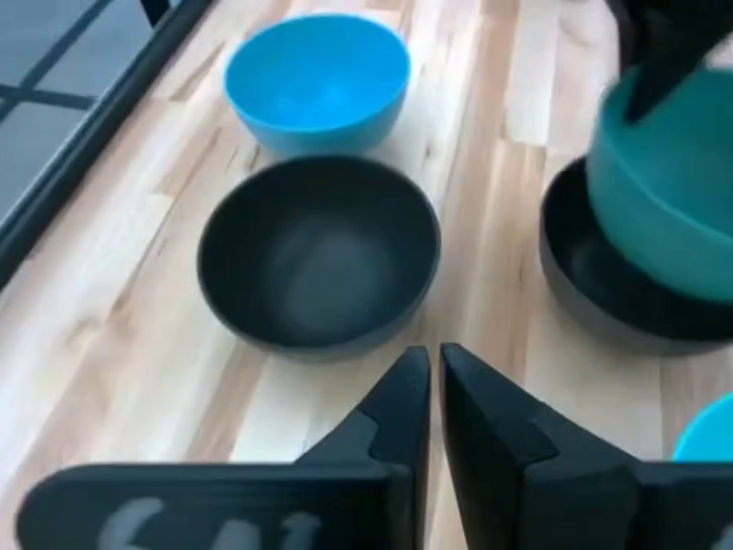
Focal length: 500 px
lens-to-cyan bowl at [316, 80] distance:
18.0 in.
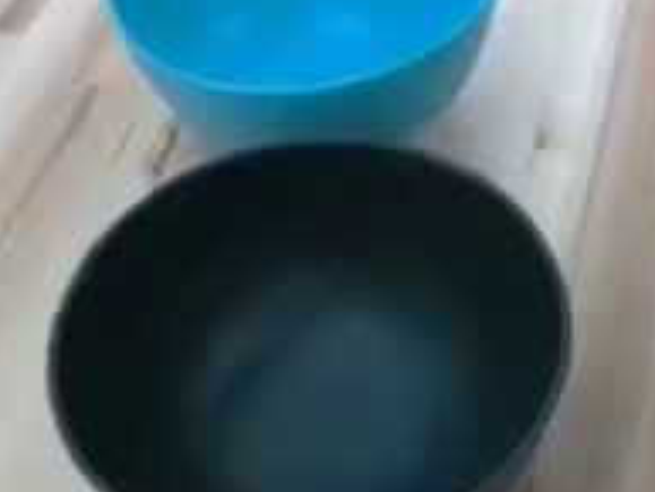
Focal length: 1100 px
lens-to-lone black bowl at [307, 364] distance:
14.9 in.
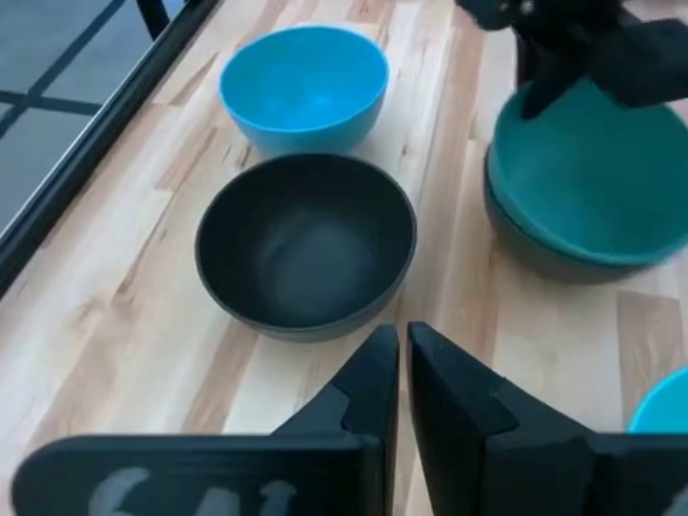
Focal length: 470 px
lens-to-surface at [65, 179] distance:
17.5 in.
